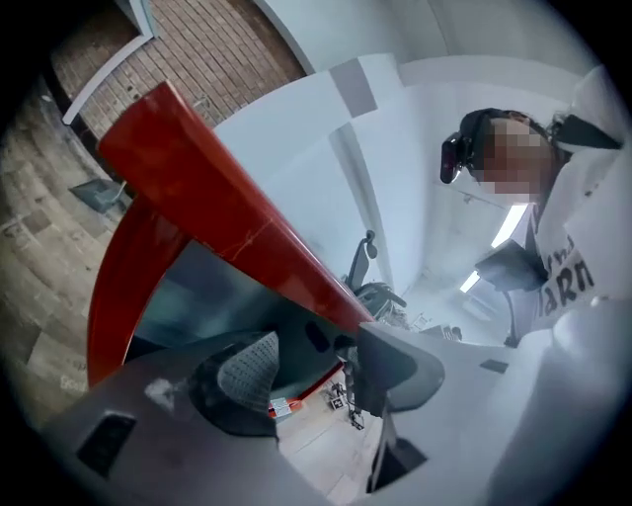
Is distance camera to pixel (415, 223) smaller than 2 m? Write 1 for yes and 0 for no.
0
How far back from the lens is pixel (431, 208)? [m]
2.61 m.
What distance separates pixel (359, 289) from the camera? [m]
1.10 m.
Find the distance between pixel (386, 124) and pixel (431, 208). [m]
2.31 m.
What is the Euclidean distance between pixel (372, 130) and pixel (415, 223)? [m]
1.96 m.
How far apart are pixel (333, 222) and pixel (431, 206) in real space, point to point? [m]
2.49 m.
